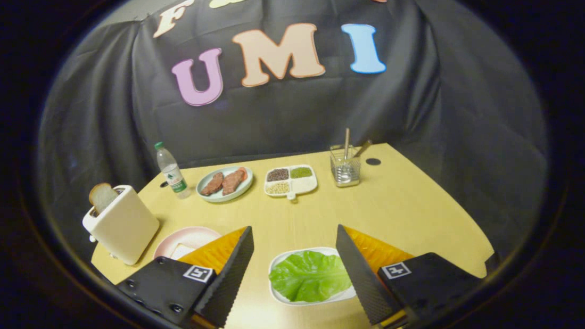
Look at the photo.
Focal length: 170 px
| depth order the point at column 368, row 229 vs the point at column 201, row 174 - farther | the point at column 201, row 174 |
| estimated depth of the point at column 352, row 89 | 68.1 centimeters |
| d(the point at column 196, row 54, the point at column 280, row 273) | 101.4 centimeters |
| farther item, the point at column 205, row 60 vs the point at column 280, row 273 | the point at column 205, row 60 |
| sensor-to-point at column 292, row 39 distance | 57.1 centimeters |
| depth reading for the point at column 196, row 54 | 58.7 centimeters |
